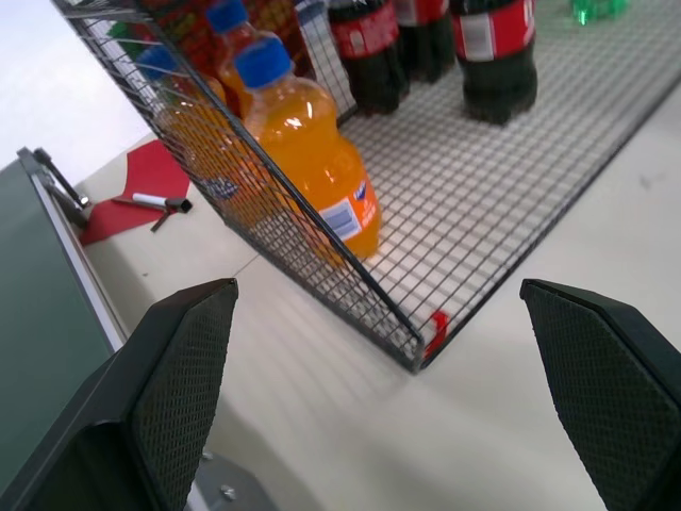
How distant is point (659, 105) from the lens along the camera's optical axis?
0.313m

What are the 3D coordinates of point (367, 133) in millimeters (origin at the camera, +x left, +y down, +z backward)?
(-27, -124, -420)

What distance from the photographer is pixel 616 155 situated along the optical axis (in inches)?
11.73

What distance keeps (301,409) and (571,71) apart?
371mm

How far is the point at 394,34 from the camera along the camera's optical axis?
38.4 cm

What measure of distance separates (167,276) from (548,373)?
357mm

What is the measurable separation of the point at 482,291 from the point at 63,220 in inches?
15.85

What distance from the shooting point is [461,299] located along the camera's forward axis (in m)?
0.267

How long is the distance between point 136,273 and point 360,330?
9.76 inches

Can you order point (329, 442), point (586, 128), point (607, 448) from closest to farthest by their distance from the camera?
1. point (607, 448)
2. point (329, 442)
3. point (586, 128)

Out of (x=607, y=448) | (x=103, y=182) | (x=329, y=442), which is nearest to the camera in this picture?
(x=607, y=448)

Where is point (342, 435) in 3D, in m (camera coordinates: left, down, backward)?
(-0.001, 0.101, -0.238)

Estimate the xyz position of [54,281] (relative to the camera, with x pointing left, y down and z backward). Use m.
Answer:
(0.216, 0.018, -0.316)

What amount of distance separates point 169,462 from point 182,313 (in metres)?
0.024

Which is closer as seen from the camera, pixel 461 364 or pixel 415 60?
pixel 461 364

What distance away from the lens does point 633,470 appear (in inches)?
2.54

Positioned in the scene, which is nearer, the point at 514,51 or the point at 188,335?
the point at 188,335

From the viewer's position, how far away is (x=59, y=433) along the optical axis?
56mm

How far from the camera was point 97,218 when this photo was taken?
511 mm

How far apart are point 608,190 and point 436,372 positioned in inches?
6.79

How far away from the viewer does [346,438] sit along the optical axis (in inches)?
9.29

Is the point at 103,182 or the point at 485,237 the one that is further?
the point at 103,182

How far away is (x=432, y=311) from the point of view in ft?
0.878
